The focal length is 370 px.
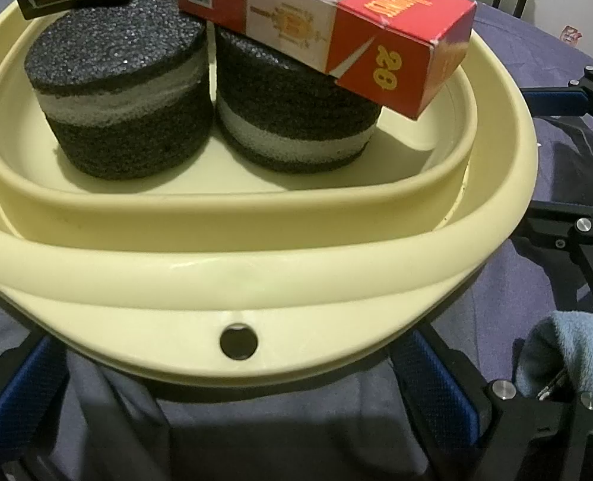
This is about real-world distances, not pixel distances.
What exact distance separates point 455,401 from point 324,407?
0.04 m

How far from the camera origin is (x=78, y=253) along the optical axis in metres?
0.07

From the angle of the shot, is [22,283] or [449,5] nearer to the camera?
[22,283]

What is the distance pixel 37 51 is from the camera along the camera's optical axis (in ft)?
0.29

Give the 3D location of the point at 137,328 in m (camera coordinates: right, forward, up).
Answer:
(-0.032, 0.068, -0.019)

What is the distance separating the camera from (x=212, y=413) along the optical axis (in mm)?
95

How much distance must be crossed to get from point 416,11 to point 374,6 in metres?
0.01

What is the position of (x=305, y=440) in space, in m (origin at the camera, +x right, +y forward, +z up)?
(0.005, 0.096, -0.060)

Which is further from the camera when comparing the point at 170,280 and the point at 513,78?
the point at 513,78

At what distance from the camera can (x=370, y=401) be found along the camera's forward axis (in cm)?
10.5

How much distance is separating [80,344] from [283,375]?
4.5cm

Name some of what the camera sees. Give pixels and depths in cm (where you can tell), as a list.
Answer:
- light-blue sleeve [592,381]
- cream plastic basin [225,256]: 7.3 cm
- red-and-white cigarette box [326,13]: 8.3 cm

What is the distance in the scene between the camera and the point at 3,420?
5.7cm

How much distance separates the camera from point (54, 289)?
67mm

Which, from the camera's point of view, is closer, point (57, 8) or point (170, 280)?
point (170, 280)

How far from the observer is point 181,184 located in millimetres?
131

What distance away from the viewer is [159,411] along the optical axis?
0.290 ft

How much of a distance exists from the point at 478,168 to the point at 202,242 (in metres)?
0.11
